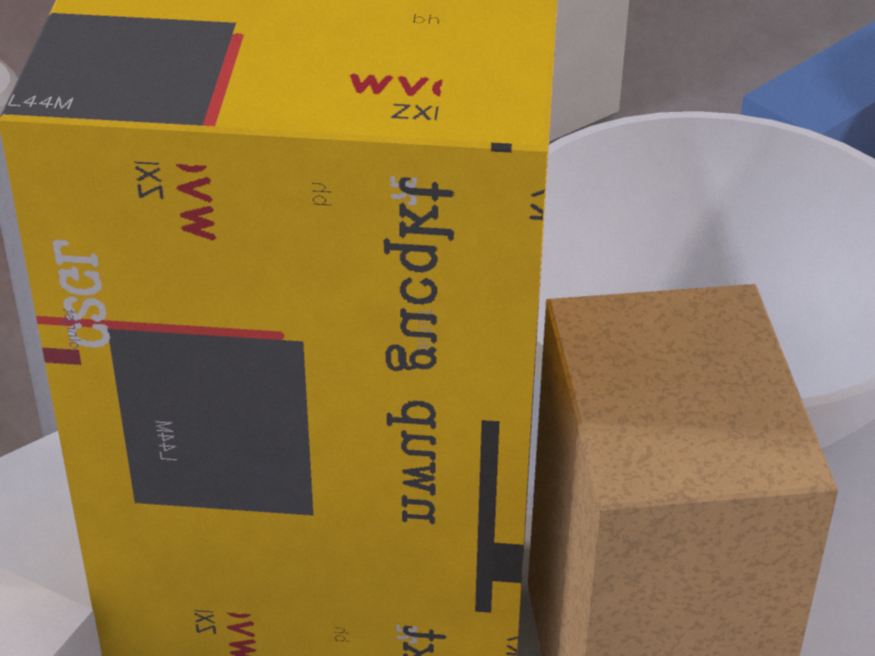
**Question:** How far into the scene is the surface at column 19, row 298, counting from the camera?
**Answer:** 153.7 cm.

**Question:** How far into the scene is the surface at column 508, row 630, counting from the camera?
**Answer:** 38.9 cm.

**Question:** How far into the scene is the box at column 673, row 480, counting from the camera?
**Answer:** 33.3 cm.

**Question:** How far into the scene is the surface at column 278, row 202, counting from the camera?
**Answer:** 31.4 cm.

**Question:** How far into the scene is the surface at column 266, row 326, counting from the camera?
**Answer:** 33.4 cm.

**Question:** How far into the scene is the surface at column 245, row 435, counting from the camera?
**Answer:** 35.5 cm.

**Question:** Between the surface at column 396, row 71 and the surface at column 828, row 437, which is further from where the shot was taken?
**Answer:** The surface at column 828, row 437.

**Question:** How far is the box at column 673, row 480 from the surface at column 245, row 435?
**Answer:** 8.7 cm.

